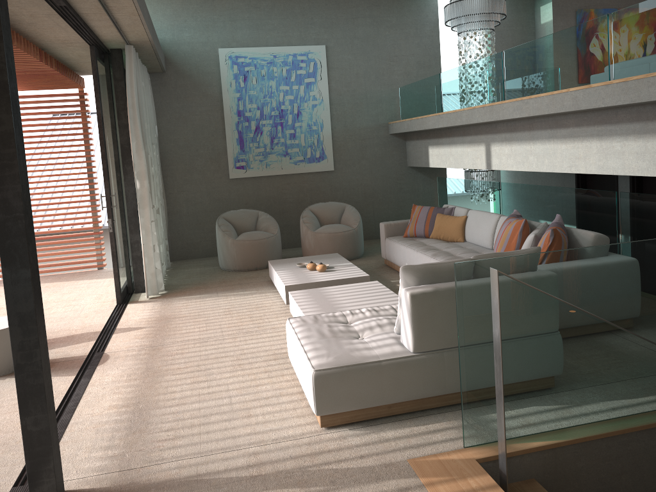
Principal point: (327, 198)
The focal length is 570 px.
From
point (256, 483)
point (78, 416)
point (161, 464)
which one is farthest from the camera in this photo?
point (78, 416)

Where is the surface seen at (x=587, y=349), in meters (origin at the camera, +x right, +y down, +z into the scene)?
(1.41, 0.82, 3.07)

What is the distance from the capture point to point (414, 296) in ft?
10.7

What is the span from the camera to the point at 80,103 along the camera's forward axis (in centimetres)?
861

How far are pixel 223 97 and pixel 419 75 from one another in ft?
10.9

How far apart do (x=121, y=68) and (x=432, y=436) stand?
5.51 meters

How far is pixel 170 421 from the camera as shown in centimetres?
348

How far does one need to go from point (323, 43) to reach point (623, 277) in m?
7.06

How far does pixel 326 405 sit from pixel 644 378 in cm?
179

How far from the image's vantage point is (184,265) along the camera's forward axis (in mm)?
8538

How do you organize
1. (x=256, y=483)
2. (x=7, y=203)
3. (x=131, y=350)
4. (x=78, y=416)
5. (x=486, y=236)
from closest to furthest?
(x=7, y=203)
(x=256, y=483)
(x=78, y=416)
(x=131, y=350)
(x=486, y=236)

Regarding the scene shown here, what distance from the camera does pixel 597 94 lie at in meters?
4.57

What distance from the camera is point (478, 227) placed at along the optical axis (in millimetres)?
6360

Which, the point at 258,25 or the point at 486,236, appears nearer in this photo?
the point at 486,236

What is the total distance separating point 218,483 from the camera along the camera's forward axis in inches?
110

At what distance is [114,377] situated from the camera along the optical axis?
4259mm

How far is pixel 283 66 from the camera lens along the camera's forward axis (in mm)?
9118

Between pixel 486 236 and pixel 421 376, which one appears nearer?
pixel 421 376

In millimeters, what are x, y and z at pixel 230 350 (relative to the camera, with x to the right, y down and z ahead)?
(-800, 1255, 4666)

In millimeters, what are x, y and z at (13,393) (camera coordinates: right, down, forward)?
(-2303, 1428, 4141)

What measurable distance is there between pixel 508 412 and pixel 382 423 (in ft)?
2.35

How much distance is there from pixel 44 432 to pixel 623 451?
2.95 m
